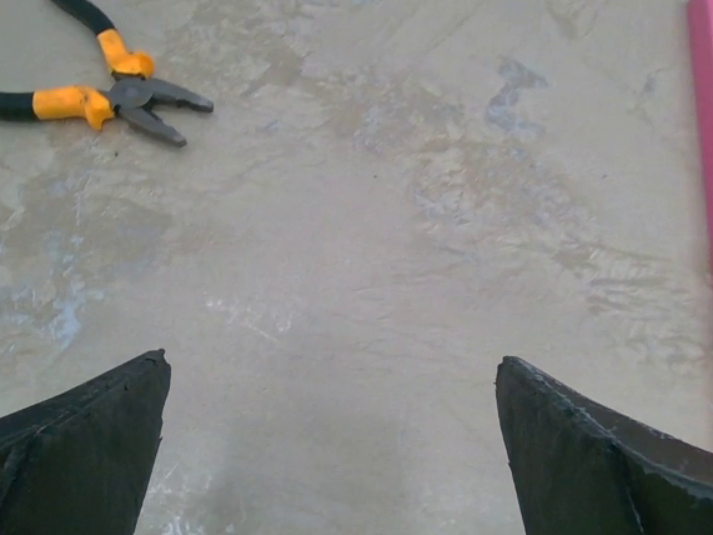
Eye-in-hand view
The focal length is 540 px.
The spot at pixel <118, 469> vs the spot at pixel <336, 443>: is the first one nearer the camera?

yes

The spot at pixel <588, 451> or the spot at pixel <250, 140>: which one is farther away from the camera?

the spot at pixel <250, 140>

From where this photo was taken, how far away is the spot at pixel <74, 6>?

303 mm

